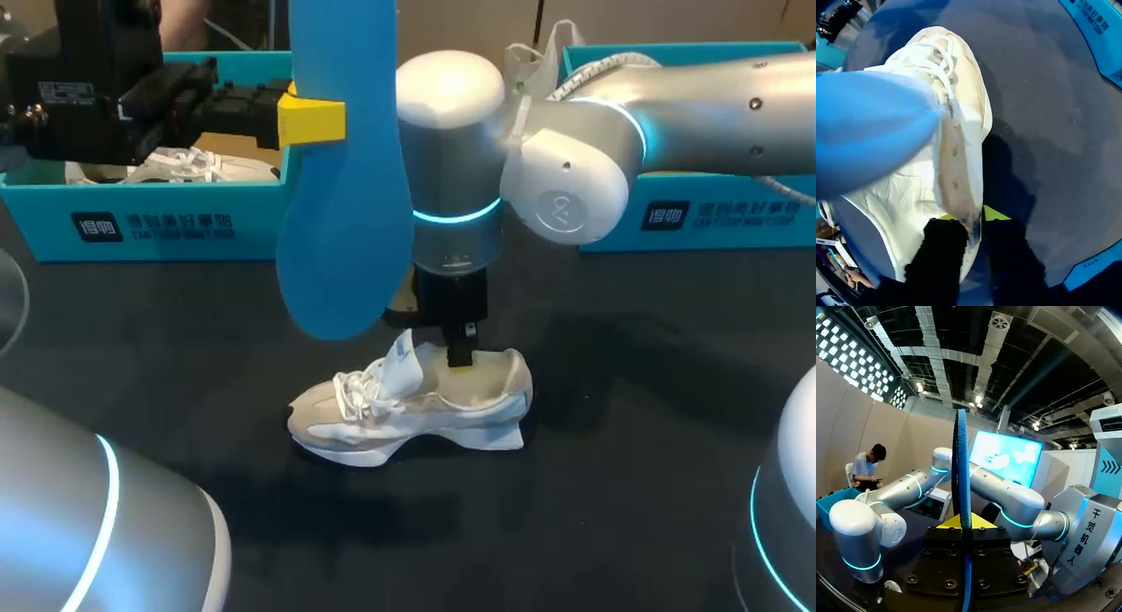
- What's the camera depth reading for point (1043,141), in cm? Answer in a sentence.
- I'd say 15.0cm.
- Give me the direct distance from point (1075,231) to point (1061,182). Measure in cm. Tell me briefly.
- Around 11.0cm, point to point.
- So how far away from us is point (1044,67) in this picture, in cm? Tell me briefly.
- Somewhere near 14.4cm.
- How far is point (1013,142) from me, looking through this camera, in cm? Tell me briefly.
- Estimated at 15.5cm.
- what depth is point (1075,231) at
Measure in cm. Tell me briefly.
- Maybe 14.6cm.
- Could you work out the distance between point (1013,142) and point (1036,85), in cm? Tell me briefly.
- Estimated: 8.7cm.
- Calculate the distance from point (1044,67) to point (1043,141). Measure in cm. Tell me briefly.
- ~11.2cm
